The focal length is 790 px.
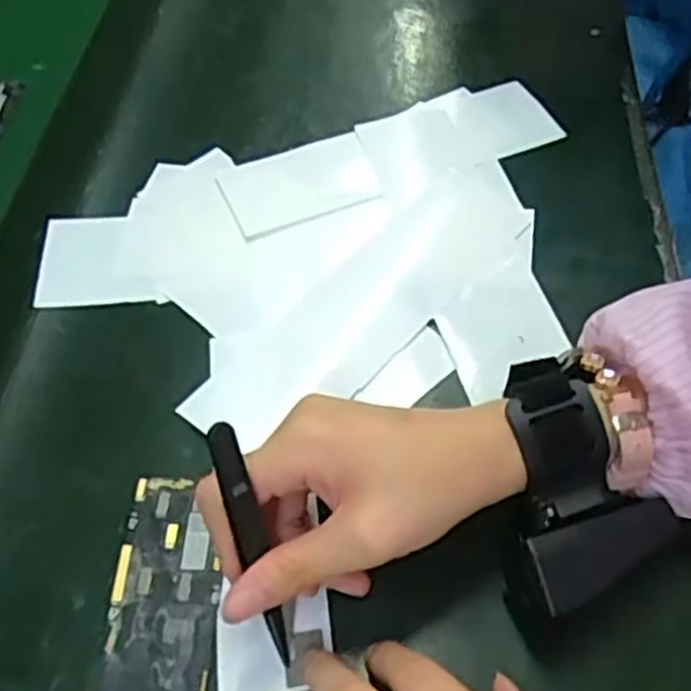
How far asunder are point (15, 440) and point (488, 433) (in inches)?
8.97

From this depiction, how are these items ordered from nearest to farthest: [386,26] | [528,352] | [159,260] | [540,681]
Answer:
[540,681] < [528,352] < [159,260] < [386,26]

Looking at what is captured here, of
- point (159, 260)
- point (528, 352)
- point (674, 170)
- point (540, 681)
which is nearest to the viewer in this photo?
point (540, 681)

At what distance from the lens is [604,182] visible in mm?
467

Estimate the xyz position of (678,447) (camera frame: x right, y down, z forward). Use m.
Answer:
(0.133, 0.041, 0.308)

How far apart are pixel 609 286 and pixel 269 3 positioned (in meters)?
0.345

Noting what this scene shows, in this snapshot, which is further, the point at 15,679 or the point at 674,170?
the point at 674,170

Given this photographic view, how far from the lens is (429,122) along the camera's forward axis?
1.638ft

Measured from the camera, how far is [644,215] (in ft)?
1.487

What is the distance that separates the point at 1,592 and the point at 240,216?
0.224 meters

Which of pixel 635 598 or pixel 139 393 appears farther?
pixel 139 393

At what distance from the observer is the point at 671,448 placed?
310mm

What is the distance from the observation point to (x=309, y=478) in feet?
0.952

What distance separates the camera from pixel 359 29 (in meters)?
0.565

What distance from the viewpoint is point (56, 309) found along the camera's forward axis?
43.2 cm

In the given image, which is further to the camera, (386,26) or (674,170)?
(674,170)

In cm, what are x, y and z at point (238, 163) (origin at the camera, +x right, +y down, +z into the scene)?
(-6.6, -11.4, 49.1)

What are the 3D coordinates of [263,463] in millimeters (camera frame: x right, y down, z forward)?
(-29, 42, 292)

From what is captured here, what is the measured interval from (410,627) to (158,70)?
1.323 feet

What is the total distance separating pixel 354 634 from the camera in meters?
0.338

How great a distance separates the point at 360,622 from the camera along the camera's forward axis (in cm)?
33.9

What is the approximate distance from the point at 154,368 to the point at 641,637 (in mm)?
261

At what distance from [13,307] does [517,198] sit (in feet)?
0.948
